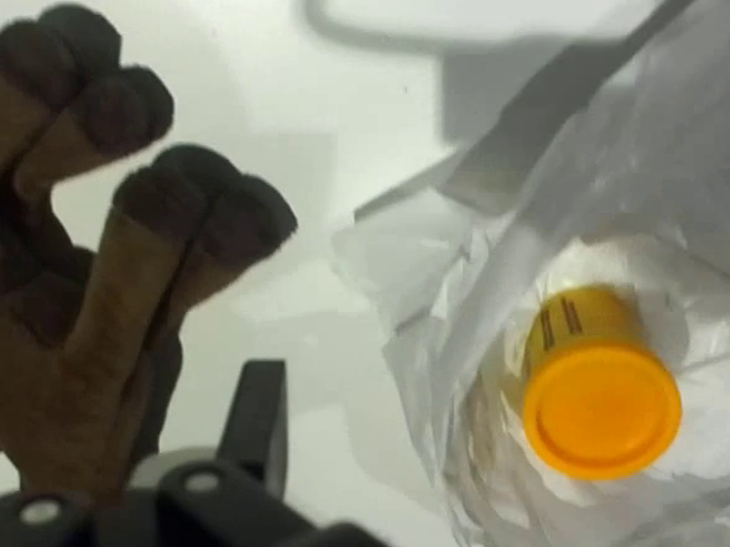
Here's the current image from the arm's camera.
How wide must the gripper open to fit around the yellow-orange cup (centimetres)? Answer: Approx. 4.7 cm.
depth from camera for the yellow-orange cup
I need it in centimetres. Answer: Approx. 29.8 cm.
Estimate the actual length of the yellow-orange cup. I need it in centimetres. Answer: Approx. 6.8 cm.
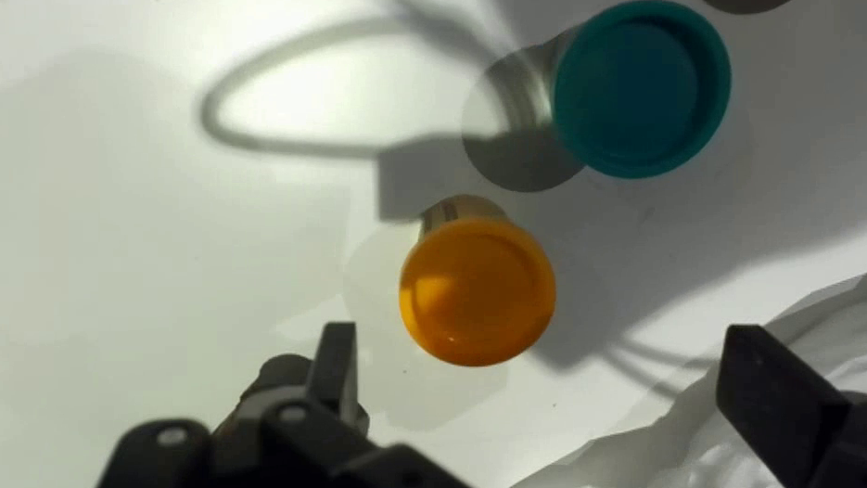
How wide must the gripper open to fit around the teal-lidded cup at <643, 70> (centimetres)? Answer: Approx. 5.1 cm.
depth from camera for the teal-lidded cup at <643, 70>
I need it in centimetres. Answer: Approx. 20.0 cm.
